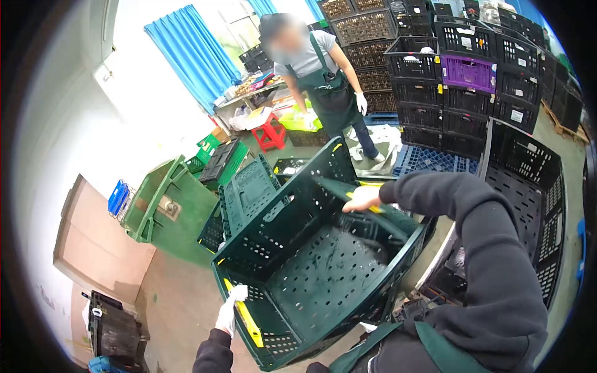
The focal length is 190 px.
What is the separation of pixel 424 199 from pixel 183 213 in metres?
1.467

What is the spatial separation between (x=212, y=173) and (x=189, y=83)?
73.12 inches

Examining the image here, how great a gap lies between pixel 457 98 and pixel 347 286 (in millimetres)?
1242

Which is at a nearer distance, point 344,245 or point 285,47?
point 344,245

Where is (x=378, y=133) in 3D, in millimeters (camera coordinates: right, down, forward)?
(725, -556, 1801)

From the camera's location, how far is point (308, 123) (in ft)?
4.158

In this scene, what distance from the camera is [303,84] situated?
1.072 meters

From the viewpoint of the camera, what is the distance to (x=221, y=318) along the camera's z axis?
1.145 feet

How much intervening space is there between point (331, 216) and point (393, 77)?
1025 mm

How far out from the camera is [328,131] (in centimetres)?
143.2

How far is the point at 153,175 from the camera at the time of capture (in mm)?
1457

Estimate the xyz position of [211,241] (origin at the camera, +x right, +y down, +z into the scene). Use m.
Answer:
(-0.648, 0.362, 1.131)

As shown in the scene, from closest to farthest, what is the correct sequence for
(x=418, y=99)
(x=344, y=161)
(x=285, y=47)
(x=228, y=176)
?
1. (x=344, y=161)
2. (x=285, y=47)
3. (x=418, y=99)
4. (x=228, y=176)

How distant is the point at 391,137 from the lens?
1694mm

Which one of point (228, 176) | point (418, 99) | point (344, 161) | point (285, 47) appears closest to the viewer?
point (344, 161)

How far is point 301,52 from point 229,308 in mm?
1221

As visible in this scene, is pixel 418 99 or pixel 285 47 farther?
pixel 418 99

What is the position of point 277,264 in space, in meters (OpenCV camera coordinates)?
(-0.120, 0.306, 0.709)

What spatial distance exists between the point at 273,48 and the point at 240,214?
3.410 ft

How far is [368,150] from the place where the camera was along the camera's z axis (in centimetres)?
154.3

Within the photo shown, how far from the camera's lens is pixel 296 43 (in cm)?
90.4

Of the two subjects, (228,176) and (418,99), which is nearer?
(418,99)

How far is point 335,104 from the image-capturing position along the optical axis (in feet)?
3.901
